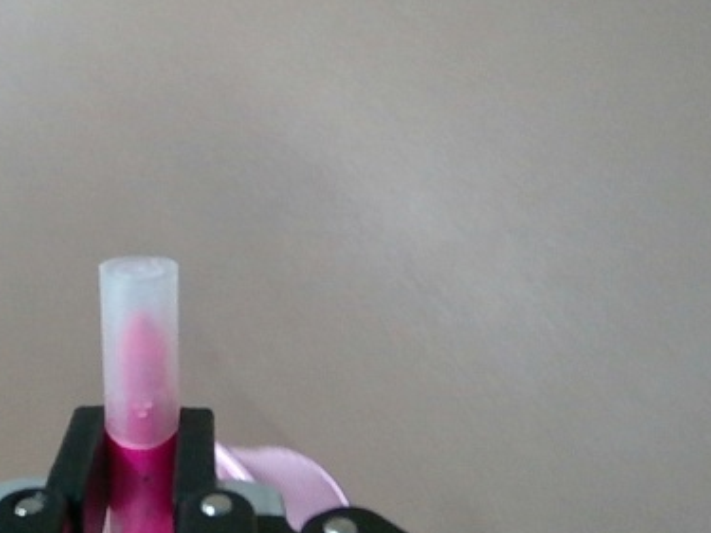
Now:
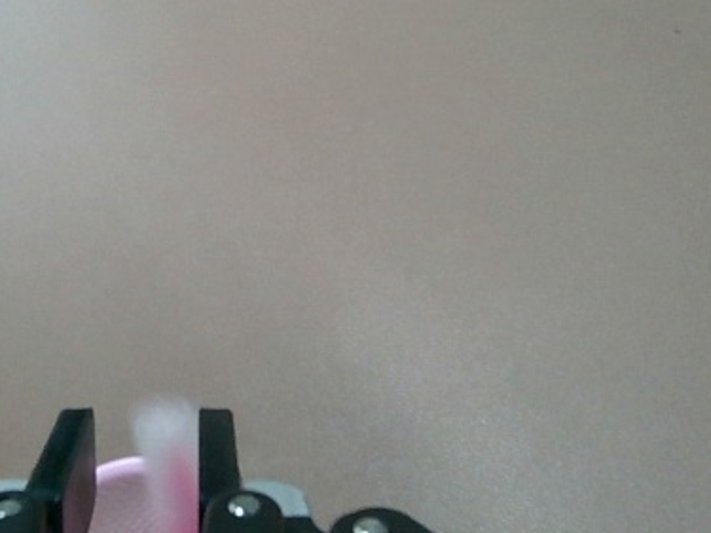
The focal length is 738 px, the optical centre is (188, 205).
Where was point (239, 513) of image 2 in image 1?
[211, 512]
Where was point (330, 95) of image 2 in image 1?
[223, 28]
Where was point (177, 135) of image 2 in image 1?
[97, 86]
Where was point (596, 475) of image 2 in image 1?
[469, 336]
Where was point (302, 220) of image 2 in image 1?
[223, 158]
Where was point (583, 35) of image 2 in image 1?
out of view
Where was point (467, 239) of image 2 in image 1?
[357, 157]
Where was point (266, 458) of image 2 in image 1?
[235, 366]
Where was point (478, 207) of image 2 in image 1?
[362, 126]
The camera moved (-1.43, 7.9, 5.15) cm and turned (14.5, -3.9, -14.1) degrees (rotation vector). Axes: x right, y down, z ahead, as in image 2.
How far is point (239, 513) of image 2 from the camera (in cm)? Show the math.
Match in image 1: (211, 512)
Lens distortion: small
With the camera's turn undone = (211, 512) rotated by (-14.5, 3.9, 14.1) degrees = (156, 764)
Parallax in y = 764 - 513 = 251 px
Pixels from centre = 764 - 205 = 559 px
Depth = (focal length * move down - pixels from centre * move ahead) / parallax = (738 * 7.9 - 559 * 5.15) / 251 = (5830.2 - 2878.85) / 251 = 2951.35 / 251 = 11.8 cm
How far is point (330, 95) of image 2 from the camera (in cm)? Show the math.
Match in image 1: (223, 28)
Lens distortion: small
With the camera's turn undone = (223, 28) rotated by (-14.5, 3.9, 14.1) degrees = (291, 235)
Parallax in y = 235 - 95 = 140 px
Pixels from centre = 235 - 205 = 30 px
Depth = (focal length * move down - pixels from centre * move ahead) / parallax = (738 * 7.9 - 30 * 5.15) / 140 = (5830.2 - 154.5) / 140 = 5675.7 / 140 = 40.5 cm
